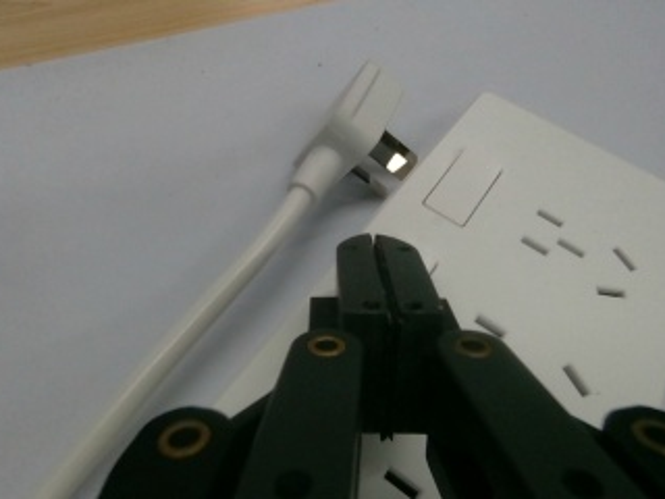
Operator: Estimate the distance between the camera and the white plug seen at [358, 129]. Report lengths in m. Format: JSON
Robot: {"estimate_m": 0.137}
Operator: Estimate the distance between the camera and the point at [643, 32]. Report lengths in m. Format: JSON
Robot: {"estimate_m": 0.246}
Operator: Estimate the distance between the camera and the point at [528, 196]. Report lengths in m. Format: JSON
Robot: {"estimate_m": 0.139}
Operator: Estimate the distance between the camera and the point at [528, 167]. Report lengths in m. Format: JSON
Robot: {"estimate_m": 0.146}
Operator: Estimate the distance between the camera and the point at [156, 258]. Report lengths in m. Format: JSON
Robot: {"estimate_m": 0.143}
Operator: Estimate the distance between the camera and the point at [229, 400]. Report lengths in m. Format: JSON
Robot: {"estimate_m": 0.083}
